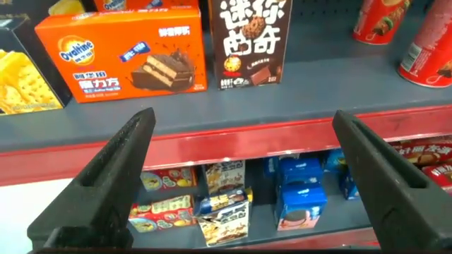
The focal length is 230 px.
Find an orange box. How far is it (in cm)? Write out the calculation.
Location: (126, 53)
Endpoints: (53, 60), (203, 47)
Size in pixels = √((203 - 53)² + (60 - 47)²) = 151 px
Real size ≈ 18.5 cm
Depth = focal length · real size / size in pixels = 230 · 18.5 / 151 = 28.2 cm
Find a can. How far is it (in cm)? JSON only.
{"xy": [382, 13], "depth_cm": 39.3}
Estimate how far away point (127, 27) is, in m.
0.261
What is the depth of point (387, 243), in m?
0.082
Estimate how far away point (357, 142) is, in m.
0.104
